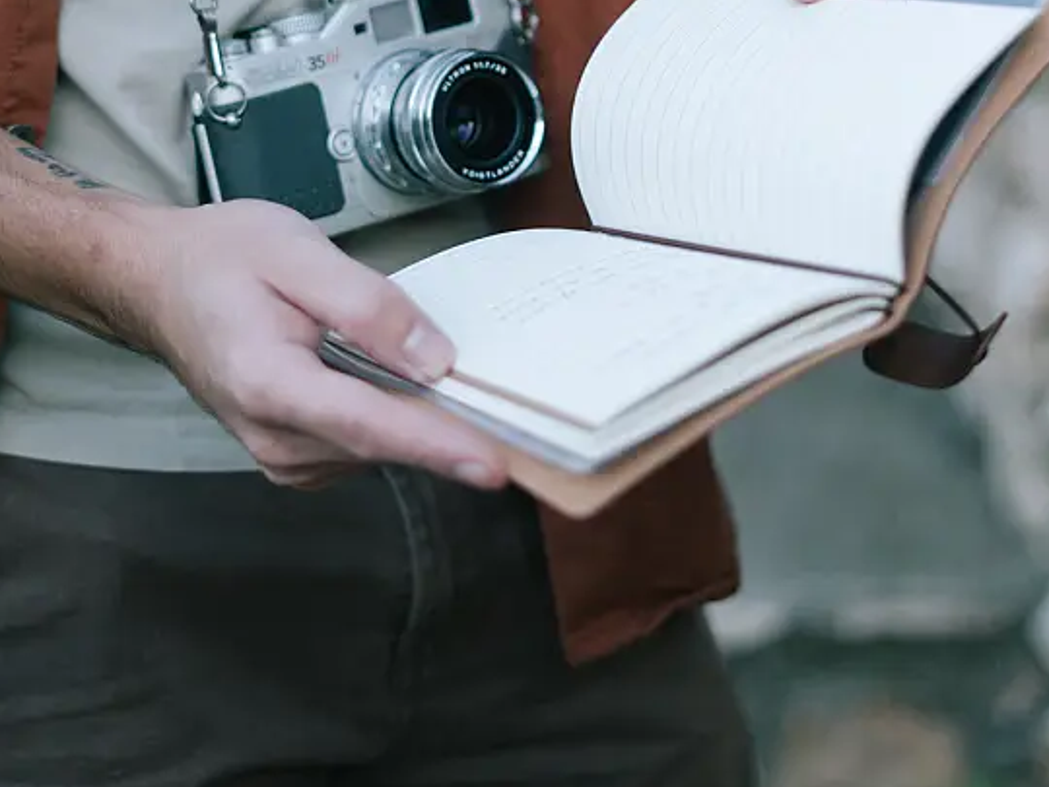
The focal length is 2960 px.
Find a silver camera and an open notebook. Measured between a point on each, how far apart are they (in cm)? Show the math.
Silver camera: at (377, 102), depth ≈ 112.4 cm
Open notebook: at (723, 210), depth ≈ 103.4 cm
Difference in the image plane ≈ 13.3 cm
Depth difference = 112.4 - 103.4 = 9.0 cm
Straight-line distance = sqrt(difference in the image plane^2 + depth difference^2) = sqrt(13.3^2 + 9.0^2) = 16.1 cm
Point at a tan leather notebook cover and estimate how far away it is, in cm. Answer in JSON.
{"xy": [892, 331], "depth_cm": 101.6}
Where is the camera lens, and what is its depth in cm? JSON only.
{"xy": [449, 123], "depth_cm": 111.5}
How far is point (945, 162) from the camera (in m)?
0.996
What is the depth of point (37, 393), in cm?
111.7
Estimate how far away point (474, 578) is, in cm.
116.6
